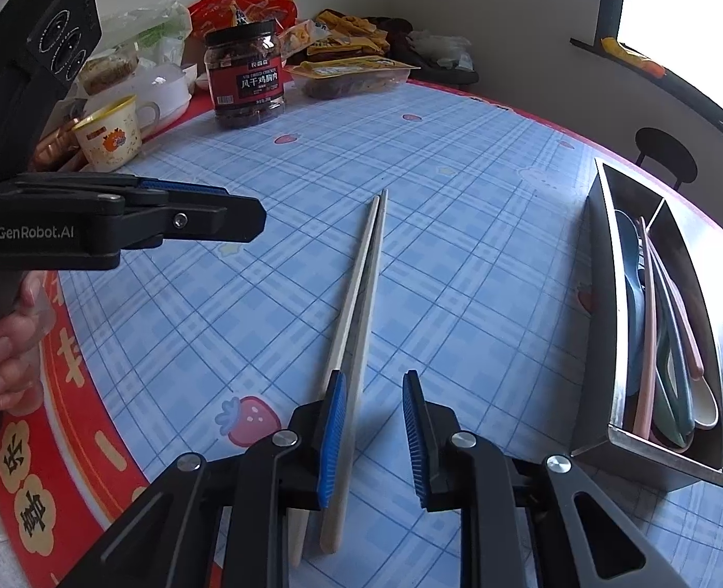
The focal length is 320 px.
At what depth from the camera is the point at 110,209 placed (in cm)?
6.0

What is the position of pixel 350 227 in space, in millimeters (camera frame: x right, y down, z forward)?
(-8, -44, 208)

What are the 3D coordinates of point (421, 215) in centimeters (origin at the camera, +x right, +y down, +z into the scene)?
(4.2, -5.5, 21.8)

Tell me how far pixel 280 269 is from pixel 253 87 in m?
0.281

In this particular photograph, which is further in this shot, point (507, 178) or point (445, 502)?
point (507, 178)

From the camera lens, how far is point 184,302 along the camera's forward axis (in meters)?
0.169

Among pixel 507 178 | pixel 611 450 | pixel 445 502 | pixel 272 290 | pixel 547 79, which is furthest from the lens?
pixel 547 79

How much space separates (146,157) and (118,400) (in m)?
0.341

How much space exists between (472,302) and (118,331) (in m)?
0.213

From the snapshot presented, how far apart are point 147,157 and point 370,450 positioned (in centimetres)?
42.5

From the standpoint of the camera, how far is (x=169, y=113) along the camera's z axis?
0.375 metres

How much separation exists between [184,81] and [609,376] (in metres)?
0.630

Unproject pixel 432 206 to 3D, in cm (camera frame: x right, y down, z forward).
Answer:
(5.2, -6.5, 22.6)

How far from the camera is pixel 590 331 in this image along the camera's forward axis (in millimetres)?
151

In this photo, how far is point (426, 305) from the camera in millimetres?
168

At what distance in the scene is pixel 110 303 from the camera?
0.168 metres

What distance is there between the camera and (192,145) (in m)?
0.323

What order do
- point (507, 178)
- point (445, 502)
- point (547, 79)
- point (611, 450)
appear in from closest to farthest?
point (445, 502) → point (611, 450) → point (507, 178) → point (547, 79)

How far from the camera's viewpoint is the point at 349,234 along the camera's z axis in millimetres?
204

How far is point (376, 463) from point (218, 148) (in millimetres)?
346

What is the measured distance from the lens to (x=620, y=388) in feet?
0.291

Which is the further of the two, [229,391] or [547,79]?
[547,79]

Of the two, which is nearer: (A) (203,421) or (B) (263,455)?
(B) (263,455)
